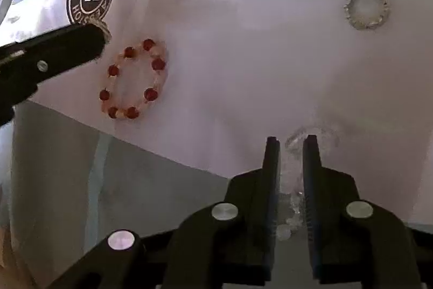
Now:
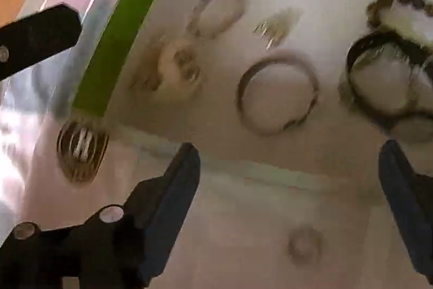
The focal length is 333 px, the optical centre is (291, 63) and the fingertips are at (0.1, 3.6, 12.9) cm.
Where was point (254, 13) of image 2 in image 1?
out of view
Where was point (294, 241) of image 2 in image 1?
[355, 2]
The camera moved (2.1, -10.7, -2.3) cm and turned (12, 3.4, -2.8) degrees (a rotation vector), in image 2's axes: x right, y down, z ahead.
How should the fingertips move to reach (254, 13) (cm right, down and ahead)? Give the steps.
Match in image 1: out of view, so can't triangulate
Estimated depth ≈ 29.1 cm
Right of the camera = (x − centre x) × depth / focal length = (254 − 291) × 29.1 / 333 = -3.2 cm
Down from the camera = (y − centre y) × depth / focal length = (13 − 63) × 29.1 / 333 = -4.4 cm
From the fingertips = (right, down, depth) − fingertips = (-3.2, -4.4, 29.1) − (0.1, 3.6, 12.9) = (-3.3, -8.0, 16.2) cm
Would closing now pinch that exact spot? no
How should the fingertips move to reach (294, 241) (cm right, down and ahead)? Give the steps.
Match in image 1: (355, 2)
Lens distortion: too large to triangulate
Estimated depth ≈ 19.1 cm
Right of the camera ≈ 0.2 cm
Down from the camera ≈ 11.4 cm
From the fingertips = (right, down, depth) − fingertips = (0.2, 11.4, 19.1) − (0.1, 3.6, 12.9) = (0.1, 7.8, 6.2) cm
Would closing now pinch that exact spot? no
